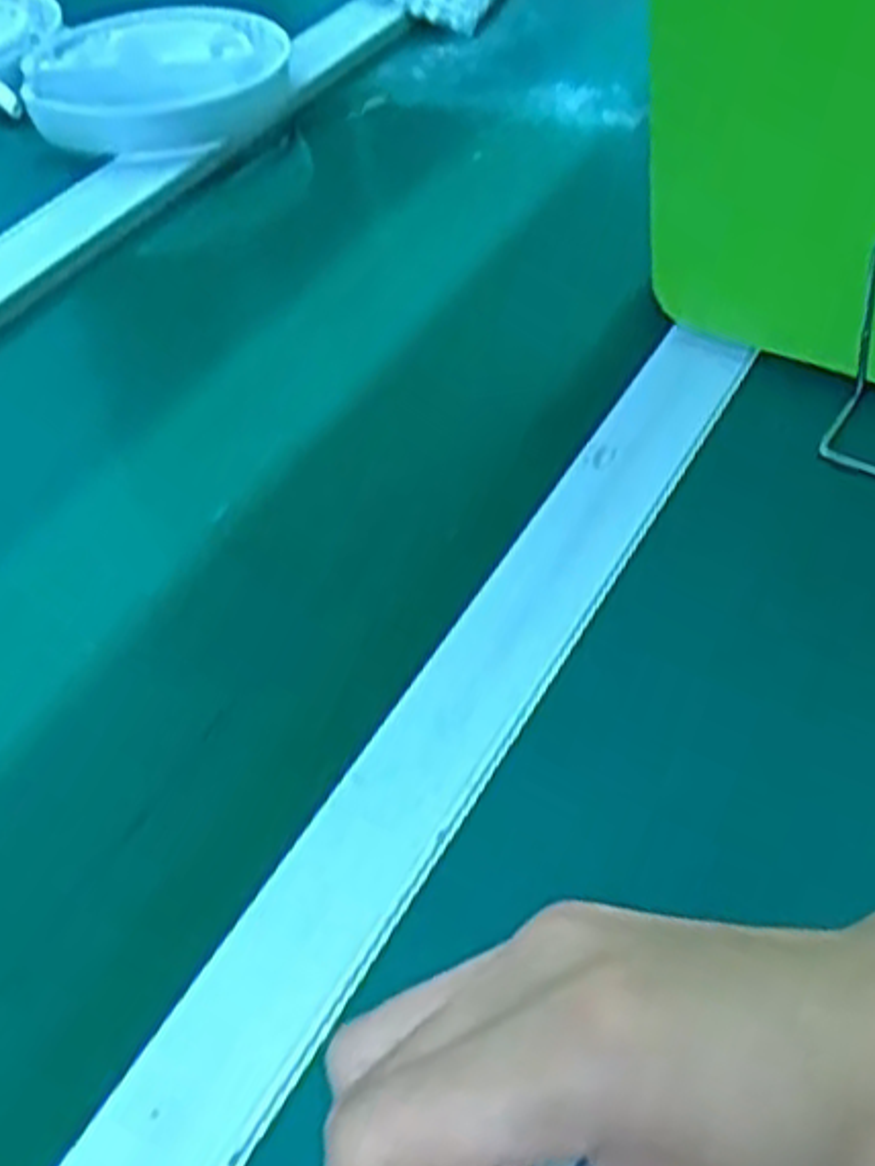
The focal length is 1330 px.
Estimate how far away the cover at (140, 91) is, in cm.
77.2
